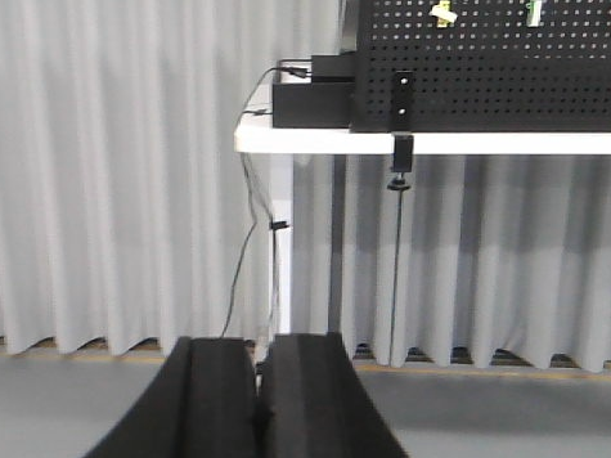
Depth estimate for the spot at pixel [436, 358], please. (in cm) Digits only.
191.0
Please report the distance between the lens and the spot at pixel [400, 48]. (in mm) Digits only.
957
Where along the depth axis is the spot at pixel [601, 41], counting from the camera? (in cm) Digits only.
95.8
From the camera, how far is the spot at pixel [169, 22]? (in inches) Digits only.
63.9
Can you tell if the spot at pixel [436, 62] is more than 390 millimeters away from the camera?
yep
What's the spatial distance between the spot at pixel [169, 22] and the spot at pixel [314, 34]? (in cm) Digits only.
38.0
